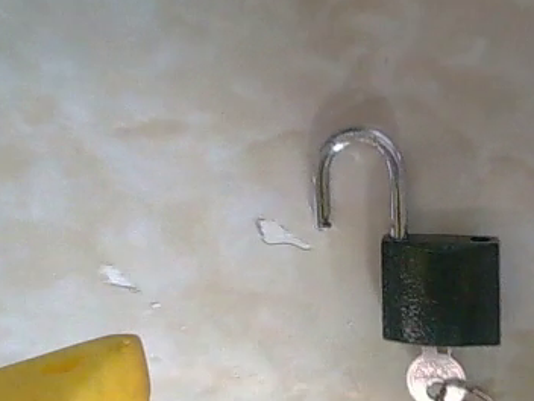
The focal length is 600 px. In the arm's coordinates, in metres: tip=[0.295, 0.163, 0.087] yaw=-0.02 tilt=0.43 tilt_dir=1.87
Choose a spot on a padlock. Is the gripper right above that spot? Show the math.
Padlock: pixel (440, 278)
Where the gripper would land: (392, 262)
Gap right in the image ~ 0.012 m
Gap up in the image ~ -0.004 m
Image right, in the arm's axes = (cos(yaw), sin(yaw)) = (cos(-0.02), sin(-0.02)) = (1.000, -0.020)
Image up, in the arm's axes = (-sin(yaw), cos(yaw)) = (0.020, 1.000)
Move = gap right * image right + gap up * image up = 0.012 * (1.000, -0.020) + (-0.004) * (0.020, 1.000) = (0.012, -0.004) m
New position = tip + move = (0.295, 0.163) + (0.012, -0.004) = (0.307, 0.159) m
Distance to move = sqrt(0.012**2 + (-0.004)**2) = 0.013 m
Lined up (within 0.02 m)? 0.013 < 0.02, so yes
